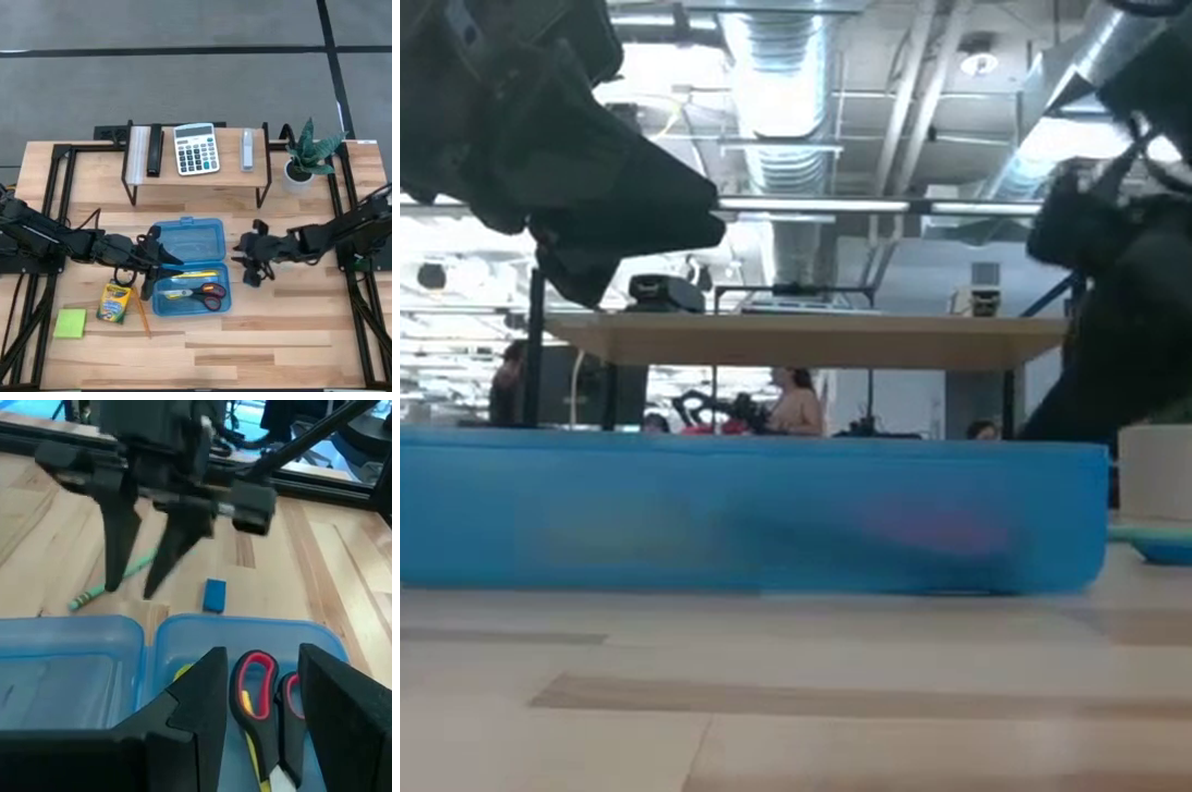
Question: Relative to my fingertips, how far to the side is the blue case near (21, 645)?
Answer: Left: 0.158 m.

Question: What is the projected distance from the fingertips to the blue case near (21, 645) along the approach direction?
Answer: 0.124 m.

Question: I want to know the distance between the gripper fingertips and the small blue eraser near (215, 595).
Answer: 0.232 m.

